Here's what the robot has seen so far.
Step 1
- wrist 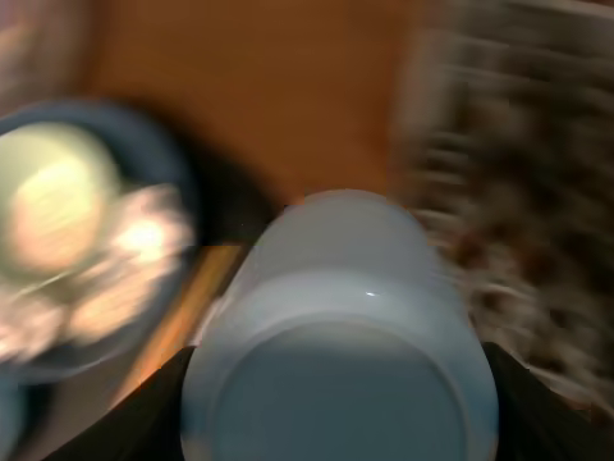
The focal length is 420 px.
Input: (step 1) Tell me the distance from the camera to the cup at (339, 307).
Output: 7.5 centimeters.
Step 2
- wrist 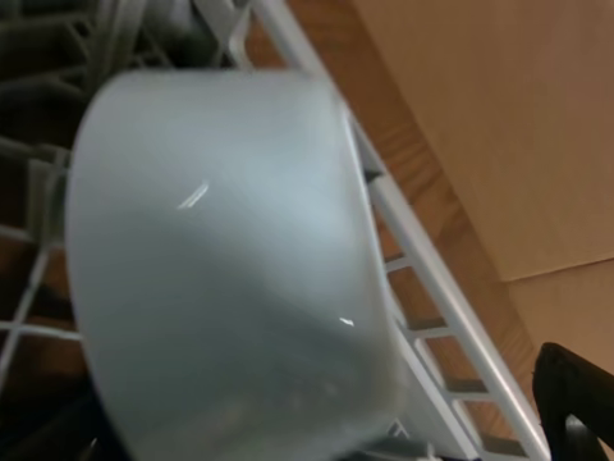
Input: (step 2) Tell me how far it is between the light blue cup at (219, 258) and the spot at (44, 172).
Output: 8.0 centimeters.
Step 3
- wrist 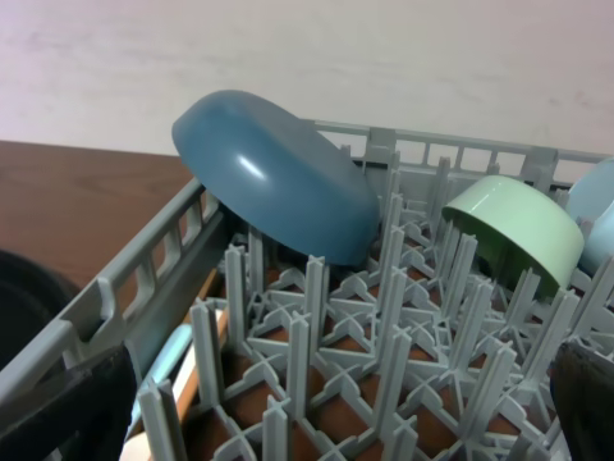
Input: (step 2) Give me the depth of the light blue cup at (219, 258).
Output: 7.4 centimeters.
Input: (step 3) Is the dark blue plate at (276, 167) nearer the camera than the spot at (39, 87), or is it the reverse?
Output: The dark blue plate at (276, 167).
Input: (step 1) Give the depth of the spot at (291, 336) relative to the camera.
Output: 7.5 centimeters.
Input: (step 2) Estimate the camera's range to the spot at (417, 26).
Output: 33.0 centimeters.
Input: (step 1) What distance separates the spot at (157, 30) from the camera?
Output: 38.6 centimeters.
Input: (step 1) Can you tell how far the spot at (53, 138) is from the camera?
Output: 32.6 centimeters.
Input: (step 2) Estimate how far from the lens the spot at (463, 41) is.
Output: 30.8 centimeters.
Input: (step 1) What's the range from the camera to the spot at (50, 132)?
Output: 32.8 centimeters.
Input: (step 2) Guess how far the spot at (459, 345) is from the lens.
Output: 20.5 centimeters.
